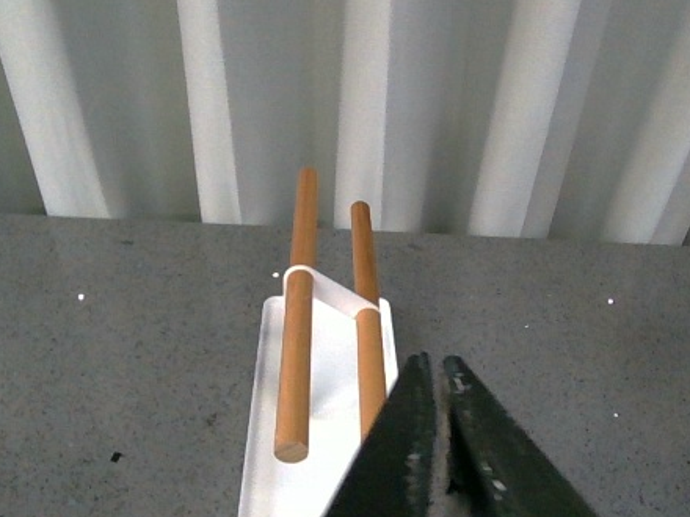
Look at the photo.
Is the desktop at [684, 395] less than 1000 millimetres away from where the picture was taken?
yes
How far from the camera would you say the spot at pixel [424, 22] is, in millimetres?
527 millimetres
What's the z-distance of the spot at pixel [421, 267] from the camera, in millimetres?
610 millimetres
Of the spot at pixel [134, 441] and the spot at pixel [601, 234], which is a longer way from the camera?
the spot at pixel [601, 234]
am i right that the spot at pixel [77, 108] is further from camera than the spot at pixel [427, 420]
yes
